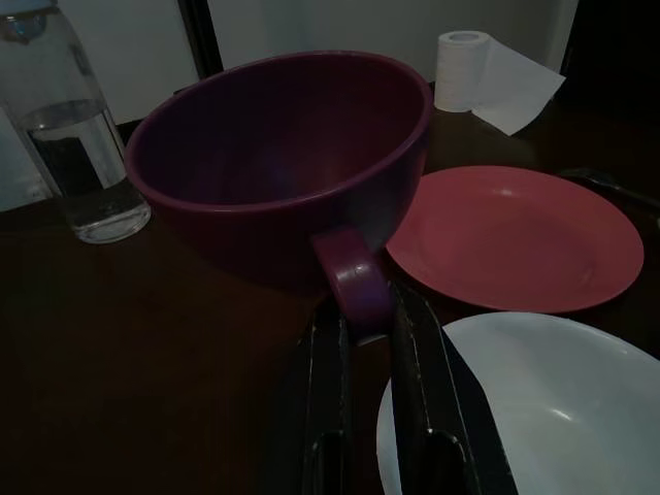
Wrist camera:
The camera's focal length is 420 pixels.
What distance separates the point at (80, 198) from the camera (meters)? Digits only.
0.356
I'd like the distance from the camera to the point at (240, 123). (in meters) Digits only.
0.162
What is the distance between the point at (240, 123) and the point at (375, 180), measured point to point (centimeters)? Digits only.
8.8
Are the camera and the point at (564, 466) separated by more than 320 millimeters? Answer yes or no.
No.
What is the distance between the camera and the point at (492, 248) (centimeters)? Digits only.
34.2
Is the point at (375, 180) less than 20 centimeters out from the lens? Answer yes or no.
Yes.
